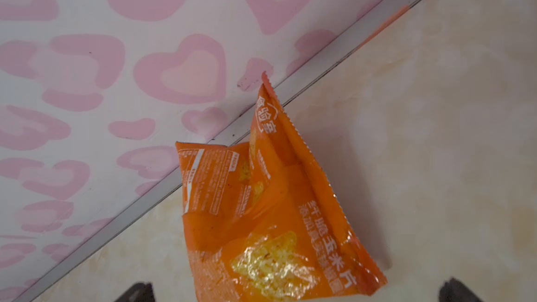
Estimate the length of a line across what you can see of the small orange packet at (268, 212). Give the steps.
Real span: about 9.9 cm
Opposite edges: (189, 259), (327, 178)
Span in the image = sqrt((327 - 189)^2 + (259 - 178)^2) = 160 px
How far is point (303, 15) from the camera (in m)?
0.239
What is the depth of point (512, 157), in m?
0.158
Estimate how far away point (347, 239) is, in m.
0.168
